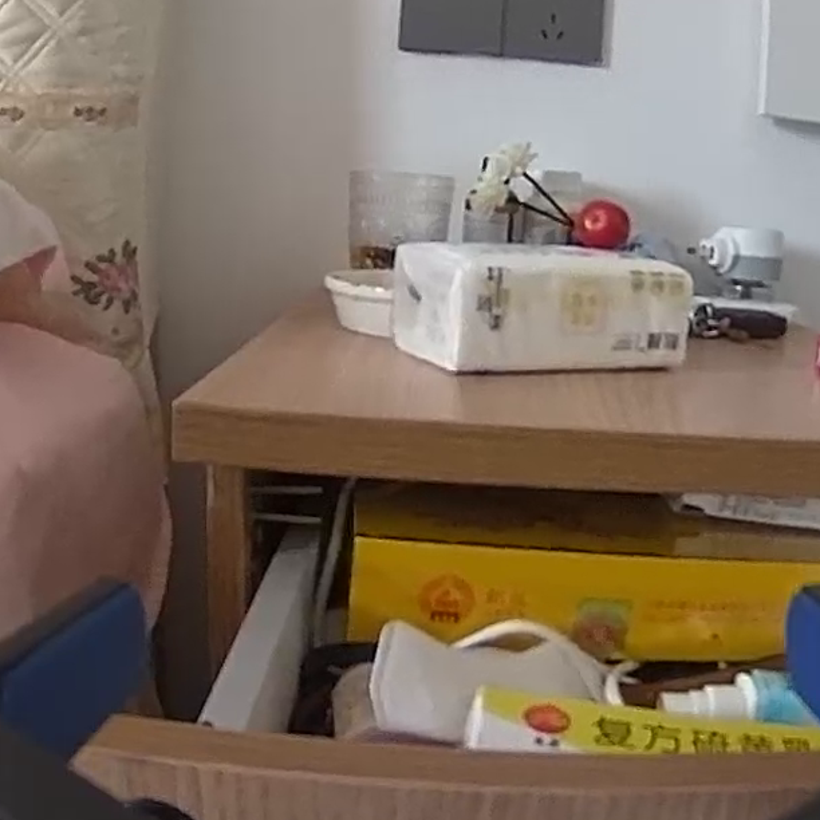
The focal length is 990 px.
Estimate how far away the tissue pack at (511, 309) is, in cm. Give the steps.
Real span: about 15.8 cm
Opposite edges: (390, 306), (688, 315)
Span in the image = sqrt((688 - 390)^2 + (315 - 306)^2) = 298 px
Depth = focal length * real span / span in the image = 990 * 15.8 / 298 = 52.5 cm
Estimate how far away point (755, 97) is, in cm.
82.3
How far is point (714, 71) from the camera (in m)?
0.818
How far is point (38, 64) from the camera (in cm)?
64.2
